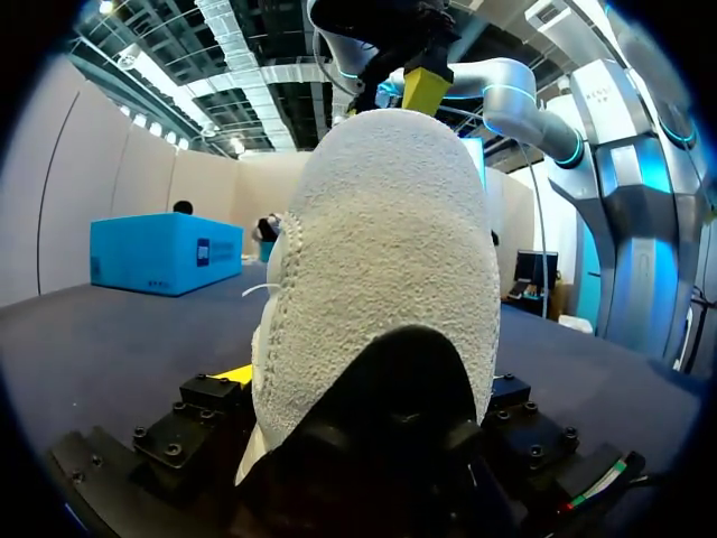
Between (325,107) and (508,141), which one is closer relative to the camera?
(508,141)

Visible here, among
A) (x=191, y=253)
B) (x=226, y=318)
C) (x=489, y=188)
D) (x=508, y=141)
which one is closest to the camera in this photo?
(x=226, y=318)

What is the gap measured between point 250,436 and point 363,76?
287mm

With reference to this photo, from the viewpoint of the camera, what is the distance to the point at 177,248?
31.0 centimetres

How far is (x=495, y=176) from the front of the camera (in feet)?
6.785

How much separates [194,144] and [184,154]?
12.999ft

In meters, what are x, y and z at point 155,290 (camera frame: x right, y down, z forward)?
(-0.351, 0.028, 0.302)

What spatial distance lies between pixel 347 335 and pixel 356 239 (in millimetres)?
25

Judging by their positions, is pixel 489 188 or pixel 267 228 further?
pixel 489 188

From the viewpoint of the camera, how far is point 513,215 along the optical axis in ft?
7.310

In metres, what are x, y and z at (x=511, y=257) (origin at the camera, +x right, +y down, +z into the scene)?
(1.759, -0.198, 2.277)

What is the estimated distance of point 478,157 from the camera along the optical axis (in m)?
1.485

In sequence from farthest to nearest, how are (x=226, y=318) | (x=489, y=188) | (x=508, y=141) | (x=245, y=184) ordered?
(x=508, y=141)
(x=245, y=184)
(x=489, y=188)
(x=226, y=318)

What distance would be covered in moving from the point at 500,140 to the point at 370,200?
17.403 feet

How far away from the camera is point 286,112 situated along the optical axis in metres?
4.399

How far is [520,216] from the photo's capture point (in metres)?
2.293

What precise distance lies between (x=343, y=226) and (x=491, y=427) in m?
0.084

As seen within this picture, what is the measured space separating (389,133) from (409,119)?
0.011 metres

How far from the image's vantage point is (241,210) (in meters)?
2.355

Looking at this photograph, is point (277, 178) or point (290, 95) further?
point (290, 95)

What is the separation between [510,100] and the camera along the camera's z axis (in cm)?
30.2

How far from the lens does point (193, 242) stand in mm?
361

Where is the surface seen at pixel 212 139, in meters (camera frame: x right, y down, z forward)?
(-3.658, -3.428, 4.473)
